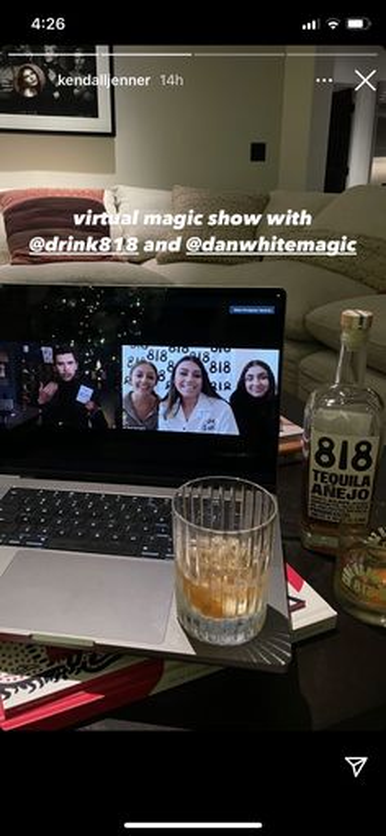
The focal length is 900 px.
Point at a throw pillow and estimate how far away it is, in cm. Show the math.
Pixel: (211, 226)
Opposite edges: (162, 239), (262, 213)
Apparent span = √((262 − 162)² + (239 − 213)²) = 103 px
Actual span ≈ 42.7 cm
Depth = focal length × actual span / apparent span = 900 × 42.7 / 103 = 373.1 cm
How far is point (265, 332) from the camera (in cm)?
112.8
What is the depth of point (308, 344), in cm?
261.8
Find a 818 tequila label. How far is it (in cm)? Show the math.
Pixel: (341, 476)
Opposite edges: (336, 521), (345, 435)
Apparent span = √((345 − 336)² + (521 − 435)²) = 86 px
Actual span ≈ 10.3 cm
Depth = focal length × actual span / apparent span = 900 × 10.3 / 86 = 107.8 cm
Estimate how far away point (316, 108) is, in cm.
380.3
